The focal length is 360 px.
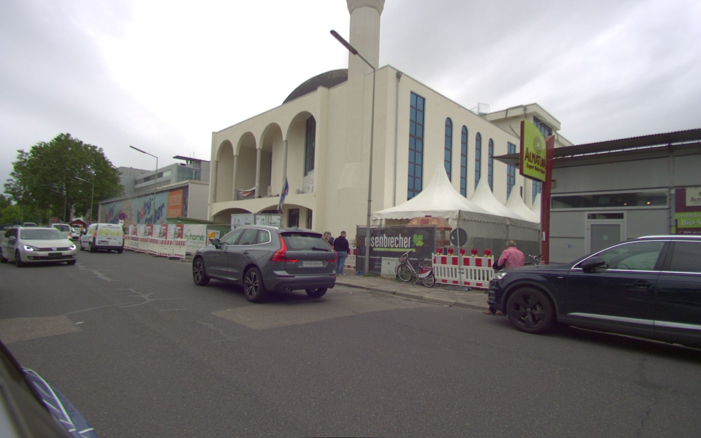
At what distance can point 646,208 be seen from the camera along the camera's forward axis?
12.5 meters

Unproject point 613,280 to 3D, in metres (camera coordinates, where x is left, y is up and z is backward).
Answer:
(-3.99, -0.91, -5.41)

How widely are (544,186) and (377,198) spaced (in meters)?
9.45

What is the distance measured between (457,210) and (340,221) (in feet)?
29.7

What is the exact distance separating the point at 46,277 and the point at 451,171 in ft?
79.3

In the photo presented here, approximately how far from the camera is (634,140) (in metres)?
12.5

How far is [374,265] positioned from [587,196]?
8.41m

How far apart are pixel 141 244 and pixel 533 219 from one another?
86.2 ft

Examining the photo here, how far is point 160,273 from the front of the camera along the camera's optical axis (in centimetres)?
1226

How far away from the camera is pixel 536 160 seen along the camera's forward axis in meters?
11.7

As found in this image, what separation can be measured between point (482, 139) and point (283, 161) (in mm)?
16690

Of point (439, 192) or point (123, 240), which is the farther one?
point (123, 240)

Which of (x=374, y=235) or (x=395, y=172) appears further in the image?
(x=395, y=172)

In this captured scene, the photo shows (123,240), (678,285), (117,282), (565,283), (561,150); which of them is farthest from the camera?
(123,240)

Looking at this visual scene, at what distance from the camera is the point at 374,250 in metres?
14.4

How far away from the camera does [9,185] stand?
79872 millimetres

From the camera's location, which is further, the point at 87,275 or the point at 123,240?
the point at 123,240

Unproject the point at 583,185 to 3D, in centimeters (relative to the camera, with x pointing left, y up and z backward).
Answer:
(-907, 118, -1383)

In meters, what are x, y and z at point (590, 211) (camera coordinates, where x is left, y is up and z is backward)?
(-9.18, 0.22, -13.63)

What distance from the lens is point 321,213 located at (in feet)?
83.5

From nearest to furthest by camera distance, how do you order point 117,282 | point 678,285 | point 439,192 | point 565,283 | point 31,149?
point 678,285, point 565,283, point 117,282, point 439,192, point 31,149

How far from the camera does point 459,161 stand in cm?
2799

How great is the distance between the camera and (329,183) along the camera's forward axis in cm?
2542
